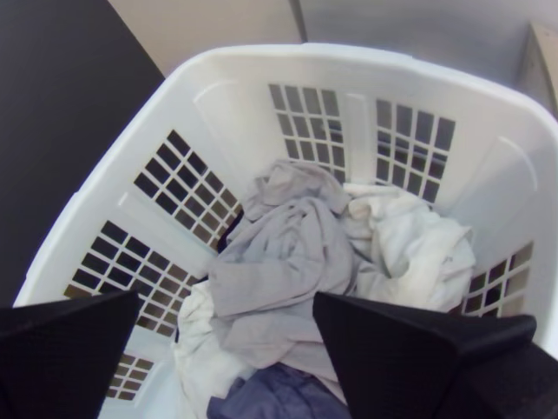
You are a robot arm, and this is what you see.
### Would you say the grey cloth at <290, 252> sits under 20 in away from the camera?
Yes.

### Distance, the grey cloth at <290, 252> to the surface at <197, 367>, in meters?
0.210 m.

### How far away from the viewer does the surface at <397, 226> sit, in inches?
11.5 in.

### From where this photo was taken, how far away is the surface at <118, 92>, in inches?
30.0 in.

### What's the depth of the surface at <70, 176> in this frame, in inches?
27.5 in.

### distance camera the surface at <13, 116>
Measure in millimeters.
500 mm.

